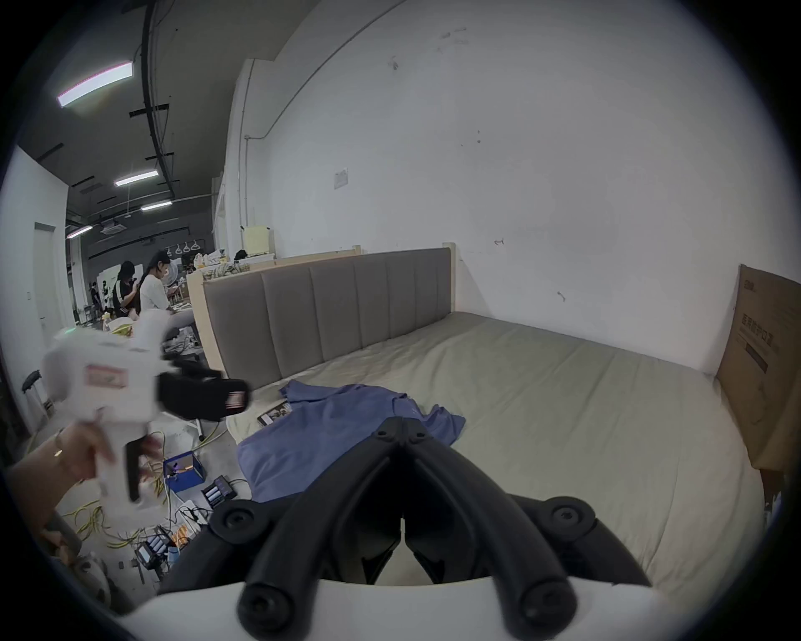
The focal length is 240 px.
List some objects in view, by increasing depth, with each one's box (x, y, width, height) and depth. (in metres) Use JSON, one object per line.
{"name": "blue t-shirt", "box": [237, 380, 229, 122], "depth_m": 0.391}
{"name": "gray upholstered headboard", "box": [204, 247, 247, 142], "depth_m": 0.639}

